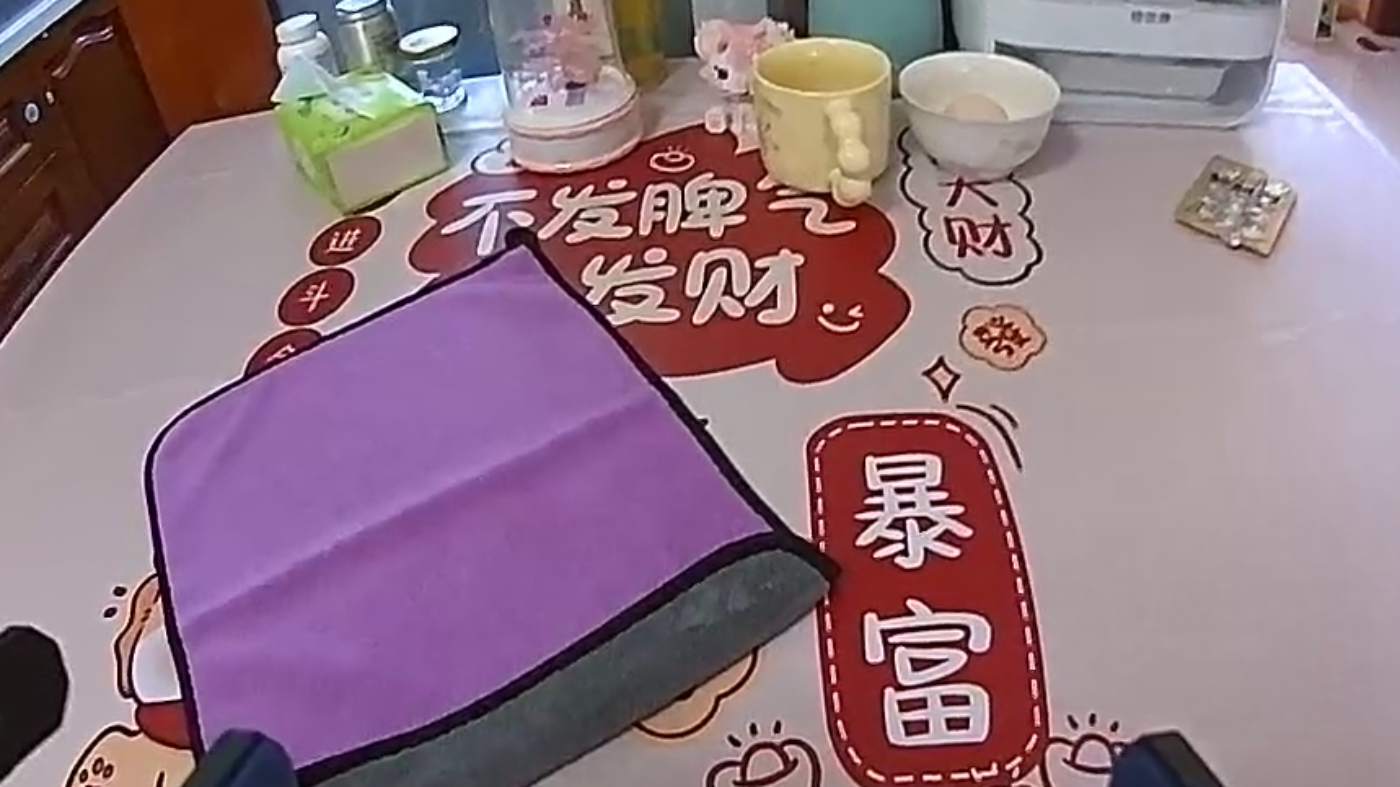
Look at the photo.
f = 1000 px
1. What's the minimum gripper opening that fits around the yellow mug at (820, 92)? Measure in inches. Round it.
3 inches
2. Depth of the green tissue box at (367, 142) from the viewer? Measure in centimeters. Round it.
70 centimeters
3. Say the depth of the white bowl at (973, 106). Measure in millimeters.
662 millimeters
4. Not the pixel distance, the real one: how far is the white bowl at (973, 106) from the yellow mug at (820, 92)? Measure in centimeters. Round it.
11 centimeters
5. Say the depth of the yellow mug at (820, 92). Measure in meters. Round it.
0.67 meters
